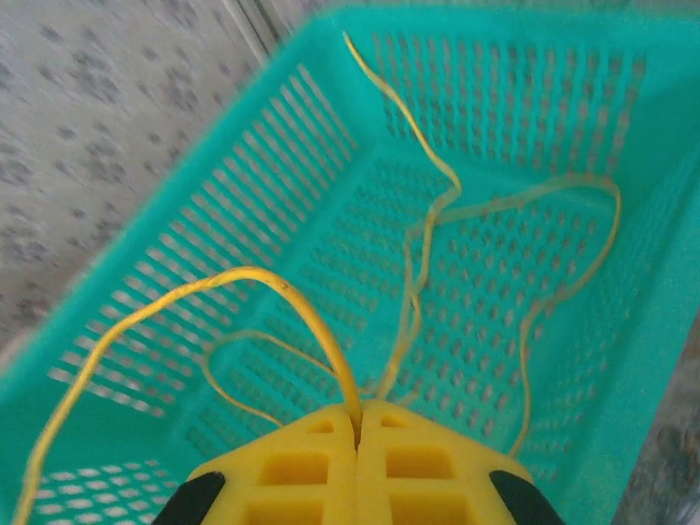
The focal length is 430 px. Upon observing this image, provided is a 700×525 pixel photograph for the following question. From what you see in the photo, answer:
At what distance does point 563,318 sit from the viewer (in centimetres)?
23.9

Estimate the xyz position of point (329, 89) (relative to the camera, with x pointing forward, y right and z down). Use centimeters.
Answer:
(31.3, -1.6, -12.8)

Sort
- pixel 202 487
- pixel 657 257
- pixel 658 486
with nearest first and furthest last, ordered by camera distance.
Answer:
pixel 202 487, pixel 657 257, pixel 658 486

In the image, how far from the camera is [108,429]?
10.19 inches

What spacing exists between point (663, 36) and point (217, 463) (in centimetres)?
23.6

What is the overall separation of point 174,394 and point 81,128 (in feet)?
0.986

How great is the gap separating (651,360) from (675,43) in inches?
5.68

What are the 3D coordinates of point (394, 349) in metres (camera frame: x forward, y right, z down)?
(0.264, 0.026, 0.053)

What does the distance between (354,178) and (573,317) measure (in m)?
0.190

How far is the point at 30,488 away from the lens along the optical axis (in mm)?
197

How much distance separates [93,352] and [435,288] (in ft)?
0.674

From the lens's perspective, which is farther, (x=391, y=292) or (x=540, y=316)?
(x=391, y=292)

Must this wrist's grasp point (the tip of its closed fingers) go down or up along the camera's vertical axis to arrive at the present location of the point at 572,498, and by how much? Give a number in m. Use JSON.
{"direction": "down", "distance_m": 0.031}

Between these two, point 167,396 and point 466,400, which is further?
point 167,396

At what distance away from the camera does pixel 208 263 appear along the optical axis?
0.930 feet

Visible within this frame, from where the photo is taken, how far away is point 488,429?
22.6 cm

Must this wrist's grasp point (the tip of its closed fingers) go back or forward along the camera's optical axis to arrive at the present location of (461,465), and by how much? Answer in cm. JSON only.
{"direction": "back", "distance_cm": 2.8}

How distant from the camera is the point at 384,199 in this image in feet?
1.068

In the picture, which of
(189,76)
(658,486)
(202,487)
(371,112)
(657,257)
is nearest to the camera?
(202,487)

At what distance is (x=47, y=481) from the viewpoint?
0.687 ft

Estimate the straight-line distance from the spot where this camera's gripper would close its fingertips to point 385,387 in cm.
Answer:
16.7

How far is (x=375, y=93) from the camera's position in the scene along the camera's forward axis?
1.031 feet

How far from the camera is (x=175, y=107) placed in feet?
1.577

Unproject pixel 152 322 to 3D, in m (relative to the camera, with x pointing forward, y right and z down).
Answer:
(0.266, -0.124, 0.037)

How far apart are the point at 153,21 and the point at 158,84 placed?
61mm

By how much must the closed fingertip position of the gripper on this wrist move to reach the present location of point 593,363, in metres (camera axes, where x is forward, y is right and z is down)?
(0.066, 0.090, 0.002)

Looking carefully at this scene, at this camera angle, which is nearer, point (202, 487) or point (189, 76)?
point (202, 487)
